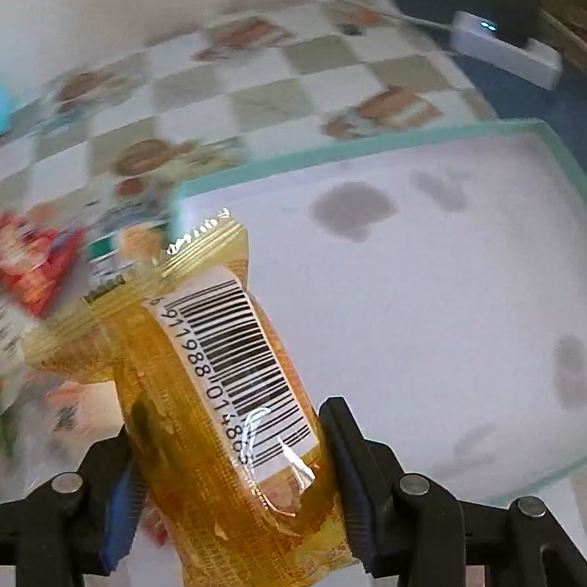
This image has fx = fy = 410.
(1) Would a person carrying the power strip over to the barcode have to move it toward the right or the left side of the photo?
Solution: left
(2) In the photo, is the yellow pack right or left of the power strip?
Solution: left
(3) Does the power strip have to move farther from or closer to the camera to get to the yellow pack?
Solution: closer
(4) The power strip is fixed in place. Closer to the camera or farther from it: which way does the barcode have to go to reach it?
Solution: farther
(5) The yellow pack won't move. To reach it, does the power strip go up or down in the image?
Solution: down
